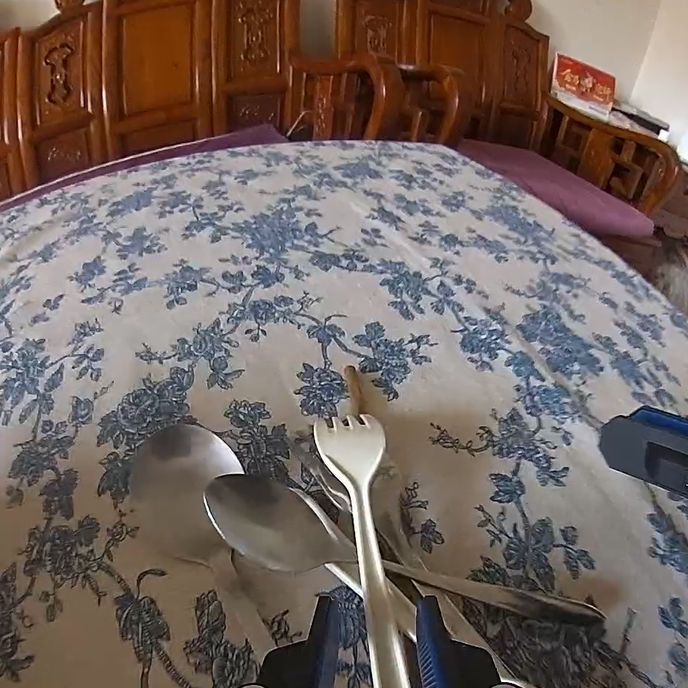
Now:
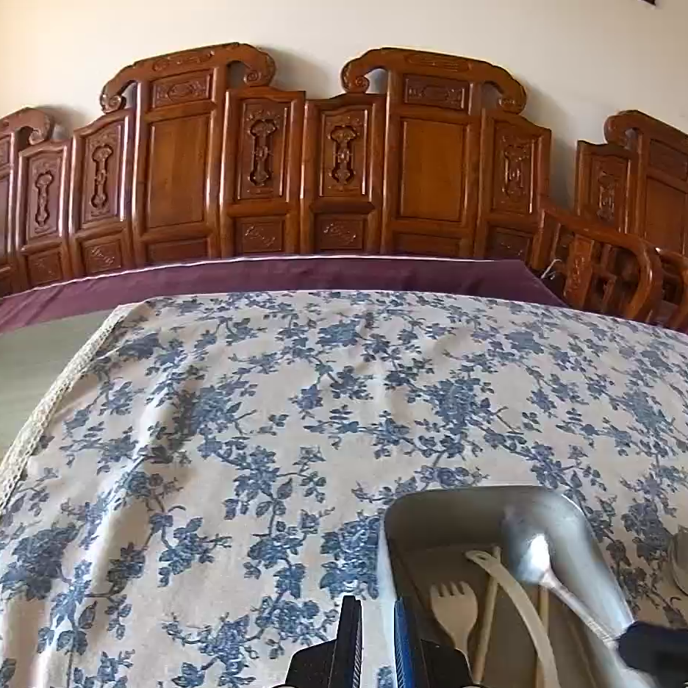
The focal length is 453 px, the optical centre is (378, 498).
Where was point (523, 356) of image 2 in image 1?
[112, 220]
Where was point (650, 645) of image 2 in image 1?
moved
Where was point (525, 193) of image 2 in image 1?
[270, 54]
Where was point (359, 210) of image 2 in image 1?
[79, 124]
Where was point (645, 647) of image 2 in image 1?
moved
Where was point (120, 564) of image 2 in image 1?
out of view
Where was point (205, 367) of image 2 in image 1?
out of view
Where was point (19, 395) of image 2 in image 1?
out of view
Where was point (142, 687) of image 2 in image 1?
out of view
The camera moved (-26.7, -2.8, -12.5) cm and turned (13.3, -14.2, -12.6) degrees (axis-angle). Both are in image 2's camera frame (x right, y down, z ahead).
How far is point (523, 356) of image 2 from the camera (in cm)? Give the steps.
In image 1: (112, 220)
Lens distortion: too large to triangulate
Estimated depth ~ 49.7 cm
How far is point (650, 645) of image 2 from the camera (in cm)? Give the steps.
In image 1: it moved, so can't triangulate
Estimated depth ~ 14.7 cm
